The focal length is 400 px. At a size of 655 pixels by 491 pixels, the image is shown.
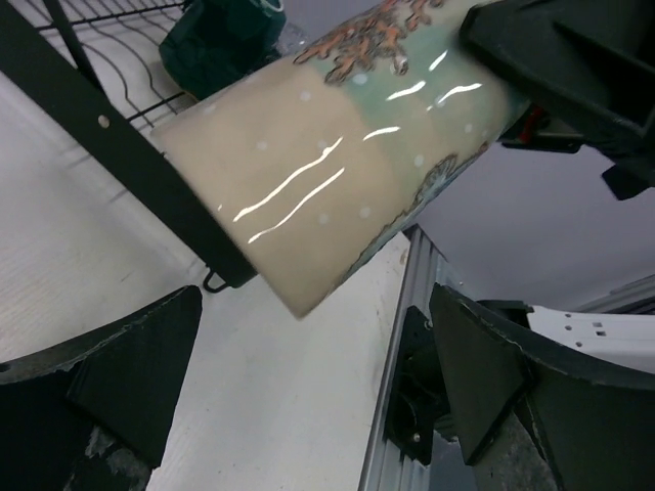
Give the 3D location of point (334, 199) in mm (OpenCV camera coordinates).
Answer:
(0, -16, 129)

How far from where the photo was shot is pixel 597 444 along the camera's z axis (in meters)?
0.062

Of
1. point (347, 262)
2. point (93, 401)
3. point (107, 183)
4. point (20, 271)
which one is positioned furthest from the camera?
point (107, 183)

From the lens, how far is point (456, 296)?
0.131 m

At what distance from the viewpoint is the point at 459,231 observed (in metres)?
0.709

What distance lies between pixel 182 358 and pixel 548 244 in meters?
0.682

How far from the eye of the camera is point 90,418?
8.5 cm

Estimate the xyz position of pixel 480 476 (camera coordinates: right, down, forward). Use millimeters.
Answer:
(40, 61, 107)

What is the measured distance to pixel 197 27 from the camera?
35.7 centimetres

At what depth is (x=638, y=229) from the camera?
61.2 cm

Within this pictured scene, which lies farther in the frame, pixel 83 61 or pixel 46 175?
pixel 46 175

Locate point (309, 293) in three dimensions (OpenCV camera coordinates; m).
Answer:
(-0.008, 0.015, 0.136)

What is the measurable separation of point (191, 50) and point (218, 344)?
26.9 centimetres

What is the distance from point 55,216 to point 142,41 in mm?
230

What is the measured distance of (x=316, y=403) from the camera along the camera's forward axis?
373mm

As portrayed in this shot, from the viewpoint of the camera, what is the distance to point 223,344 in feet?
1.077

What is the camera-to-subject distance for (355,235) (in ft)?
0.449

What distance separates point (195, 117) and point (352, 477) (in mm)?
355

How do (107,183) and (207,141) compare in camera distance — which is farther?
(107,183)

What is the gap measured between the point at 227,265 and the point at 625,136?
260 millimetres

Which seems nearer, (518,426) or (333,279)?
(518,426)

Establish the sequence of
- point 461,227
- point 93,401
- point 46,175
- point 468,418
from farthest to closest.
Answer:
point 461,227 > point 46,175 > point 468,418 > point 93,401
